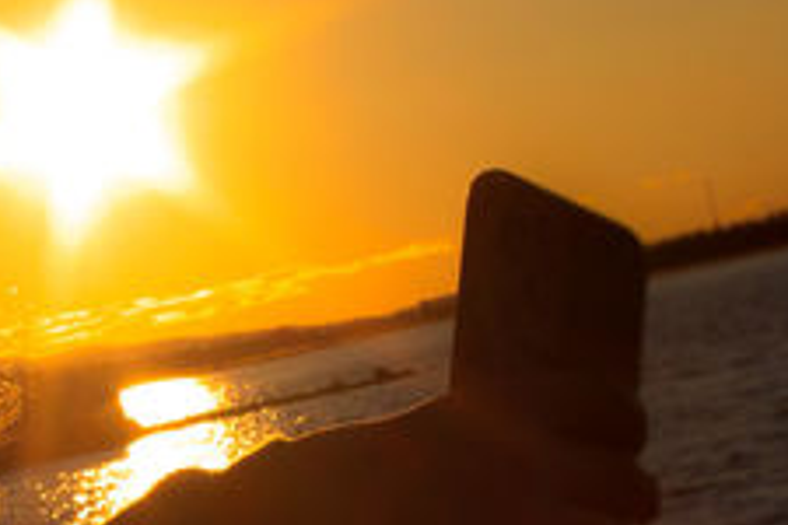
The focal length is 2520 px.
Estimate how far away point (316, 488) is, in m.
1.058
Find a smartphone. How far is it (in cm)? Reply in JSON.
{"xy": [544, 292], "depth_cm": 110.9}
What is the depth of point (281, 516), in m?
1.058
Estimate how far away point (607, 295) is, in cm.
109.8
